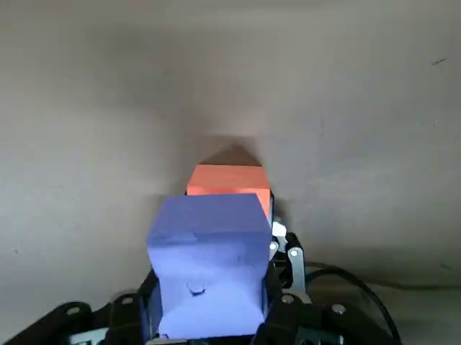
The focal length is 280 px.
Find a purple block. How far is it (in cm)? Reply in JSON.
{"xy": [209, 241], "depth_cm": 13.4}
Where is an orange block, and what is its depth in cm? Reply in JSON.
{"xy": [210, 179], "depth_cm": 22.5}
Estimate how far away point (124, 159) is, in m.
0.263
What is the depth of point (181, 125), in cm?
25.1
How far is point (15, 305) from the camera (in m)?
0.322
